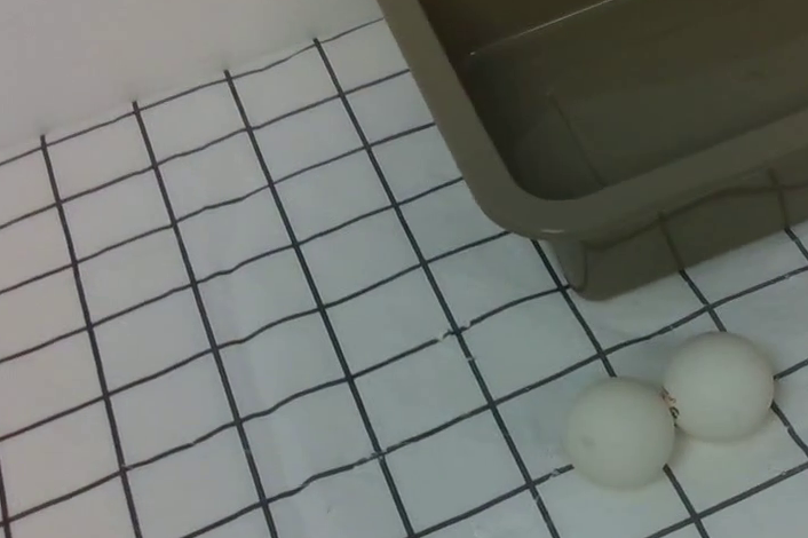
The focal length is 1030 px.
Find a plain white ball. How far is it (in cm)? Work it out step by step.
Location: (720, 371)
Edges: (664, 386), (774, 386)
Size in the image = 774 − 664 = 110 px
True size ≈ 3.9 cm
Depth = focal length × true size / size in the image = 1030 × 3.9 / 110 = 36.5 cm
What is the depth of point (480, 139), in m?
0.36
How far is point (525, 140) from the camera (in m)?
0.48
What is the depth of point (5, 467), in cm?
41.6
